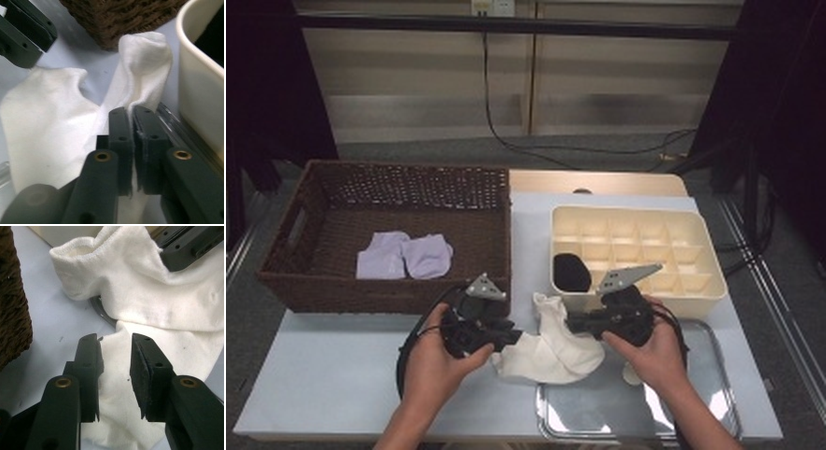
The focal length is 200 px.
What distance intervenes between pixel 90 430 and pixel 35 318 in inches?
3.69

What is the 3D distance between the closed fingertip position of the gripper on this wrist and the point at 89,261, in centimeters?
5.3

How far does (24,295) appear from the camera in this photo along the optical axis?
0.095 metres

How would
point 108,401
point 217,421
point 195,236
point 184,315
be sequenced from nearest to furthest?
point 217,421
point 108,401
point 195,236
point 184,315

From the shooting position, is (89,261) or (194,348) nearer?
(89,261)

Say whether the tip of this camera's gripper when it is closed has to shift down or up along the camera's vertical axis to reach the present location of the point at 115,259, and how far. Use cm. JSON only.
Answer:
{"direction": "up", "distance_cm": 5.4}

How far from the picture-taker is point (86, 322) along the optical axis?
16.5 centimetres

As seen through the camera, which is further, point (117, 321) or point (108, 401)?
point (117, 321)

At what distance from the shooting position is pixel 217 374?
17.9 cm

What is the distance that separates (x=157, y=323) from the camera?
0.160m

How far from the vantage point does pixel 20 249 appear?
0.175 meters

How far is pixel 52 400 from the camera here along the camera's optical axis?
60 millimetres

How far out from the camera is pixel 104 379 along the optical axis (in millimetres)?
119

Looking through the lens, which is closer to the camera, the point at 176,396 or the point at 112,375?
the point at 176,396

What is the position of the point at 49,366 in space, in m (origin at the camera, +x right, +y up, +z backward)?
(-0.045, -0.020, -0.142)

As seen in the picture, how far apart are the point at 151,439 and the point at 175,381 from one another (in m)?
0.059

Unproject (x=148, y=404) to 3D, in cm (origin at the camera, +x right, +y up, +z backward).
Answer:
(1.3, -2.4, -7.3)

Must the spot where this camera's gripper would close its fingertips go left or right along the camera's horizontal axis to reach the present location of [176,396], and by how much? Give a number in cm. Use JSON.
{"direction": "right", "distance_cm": 2.0}

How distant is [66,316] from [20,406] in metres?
0.075

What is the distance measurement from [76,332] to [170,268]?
8.2 cm

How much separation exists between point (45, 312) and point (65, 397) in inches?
4.40

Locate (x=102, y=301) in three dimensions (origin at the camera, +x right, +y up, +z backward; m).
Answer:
(-0.008, 0.029, -0.159)

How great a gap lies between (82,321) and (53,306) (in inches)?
1.05

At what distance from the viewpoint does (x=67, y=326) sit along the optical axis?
15.9cm

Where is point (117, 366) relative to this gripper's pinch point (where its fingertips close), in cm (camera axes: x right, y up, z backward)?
(0.3, -1.0, -0.7)

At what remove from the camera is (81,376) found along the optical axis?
7.0cm

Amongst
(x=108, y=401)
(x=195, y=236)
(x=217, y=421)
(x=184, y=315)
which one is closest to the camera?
(x=217, y=421)
